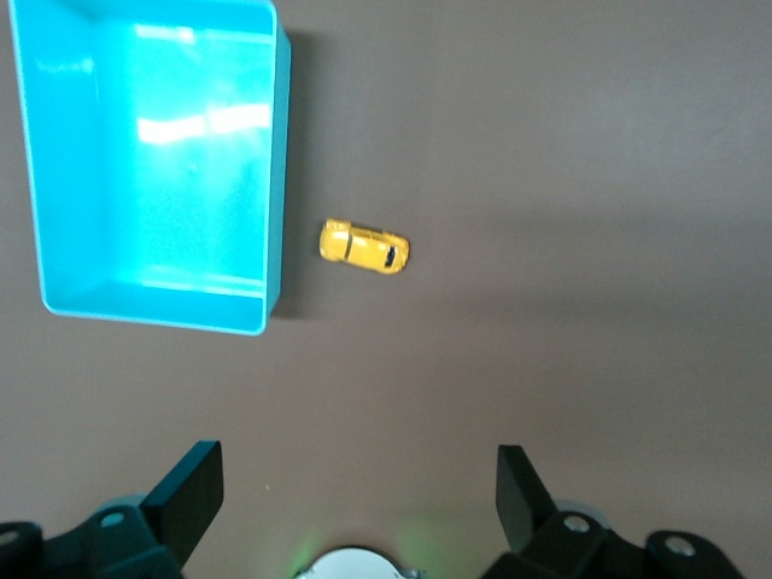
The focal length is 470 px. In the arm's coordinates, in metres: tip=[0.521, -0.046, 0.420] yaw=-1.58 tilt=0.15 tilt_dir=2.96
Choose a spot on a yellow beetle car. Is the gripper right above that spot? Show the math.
Yellow beetle car: pixel (381, 252)
Going straight down, the gripper lands at: (389, 267)
Offset right in the picture ≈ -0.009 m
Offset up in the picture ≈ 0.019 m
Picture right, in the arm's axes = (cos(yaw), sin(yaw)) = (cos(-1.58), sin(-1.58)) = (-0.009, -1.000)
Picture up, in the arm's axes = (-sin(yaw), cos(yaw)) = (1.000, -0.009)
Move = offset right · picture right + offset up · picture up = -0.009 · (-0.009, -1.000) + 0.019 · (1.000, -0.009) = (0.019, 0.009) m
New position = tip + move = (0.521, -0.046) + (0.019, 0.009) = (0.540, -0.037) m
Distance to move = √(0.019² + 0.009²) = 0.021 m
Lined up (within 0.02 m)? 0.021 ≥ 0.02, so no
